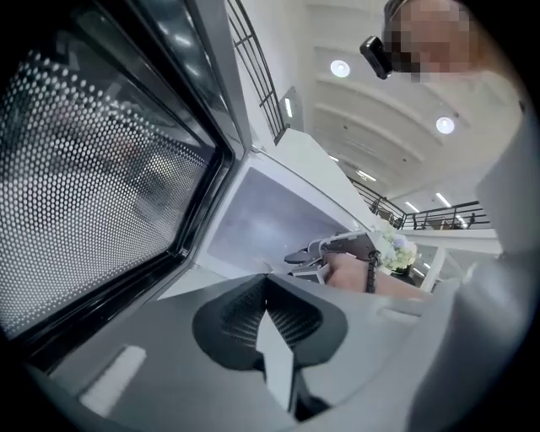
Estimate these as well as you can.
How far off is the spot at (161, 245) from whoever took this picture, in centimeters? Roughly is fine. It's 12 centimeters away.
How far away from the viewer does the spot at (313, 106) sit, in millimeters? Maybe 3899 millimeters.
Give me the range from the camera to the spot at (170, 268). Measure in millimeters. 131 millimeters or so.
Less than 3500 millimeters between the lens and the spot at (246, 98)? Yes.
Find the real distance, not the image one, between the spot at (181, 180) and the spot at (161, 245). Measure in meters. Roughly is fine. About 0.08 meters, straight-line.
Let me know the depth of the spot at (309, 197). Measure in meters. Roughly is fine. About 0.23 meters.
